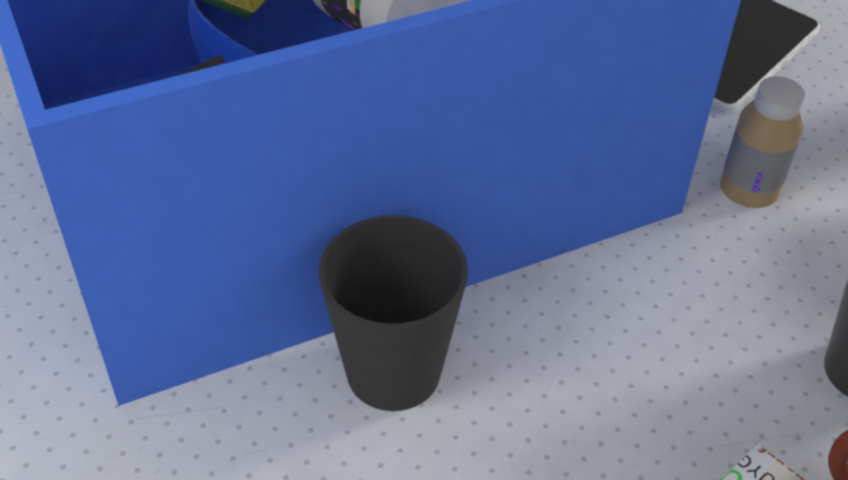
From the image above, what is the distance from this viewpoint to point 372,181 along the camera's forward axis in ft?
2.01

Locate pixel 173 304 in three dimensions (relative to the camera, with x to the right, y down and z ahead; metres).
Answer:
(-0.140, 0.036, 0.614)

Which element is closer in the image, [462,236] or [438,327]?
[438,327]

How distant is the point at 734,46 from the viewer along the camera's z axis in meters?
0.89

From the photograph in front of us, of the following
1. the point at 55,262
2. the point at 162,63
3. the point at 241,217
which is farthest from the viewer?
the point at 162,63

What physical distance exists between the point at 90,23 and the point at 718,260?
1.573 ft

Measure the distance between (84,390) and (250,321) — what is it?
0.362 feet

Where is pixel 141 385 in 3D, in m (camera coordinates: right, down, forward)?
(-0.167, 0.086, 0.651)

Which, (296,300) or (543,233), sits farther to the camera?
(543,233)

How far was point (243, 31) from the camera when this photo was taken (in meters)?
0.78

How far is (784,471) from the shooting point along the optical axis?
591 millimetres

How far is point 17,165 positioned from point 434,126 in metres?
0.35

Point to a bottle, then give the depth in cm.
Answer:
(764, 144), 73.5 cm

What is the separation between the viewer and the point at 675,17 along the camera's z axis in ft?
2.06

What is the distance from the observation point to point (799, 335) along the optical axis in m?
0.70

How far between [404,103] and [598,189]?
0.597 ft

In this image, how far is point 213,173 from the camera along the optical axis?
559mm

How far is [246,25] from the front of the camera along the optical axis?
78.5 cm
